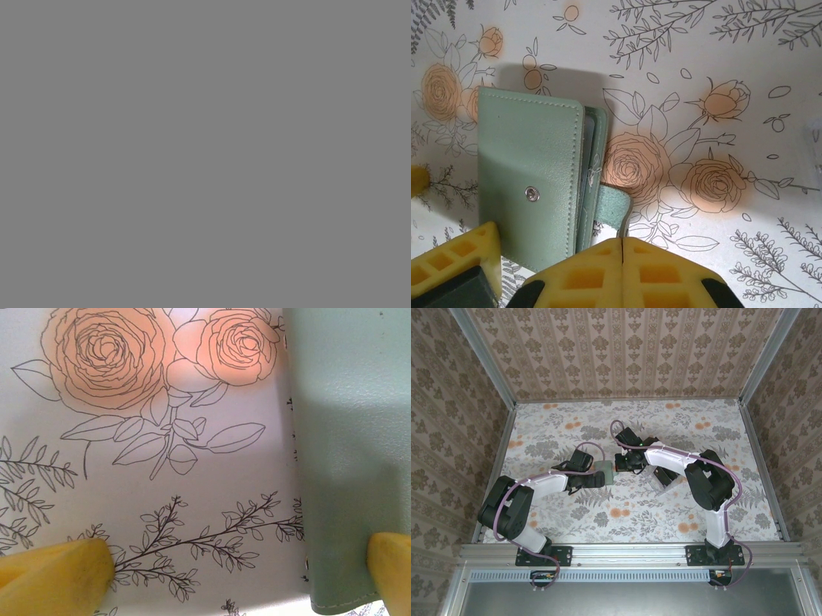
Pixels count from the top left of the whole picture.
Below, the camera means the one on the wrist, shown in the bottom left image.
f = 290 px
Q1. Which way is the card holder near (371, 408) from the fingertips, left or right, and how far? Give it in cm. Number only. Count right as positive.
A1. +3.7

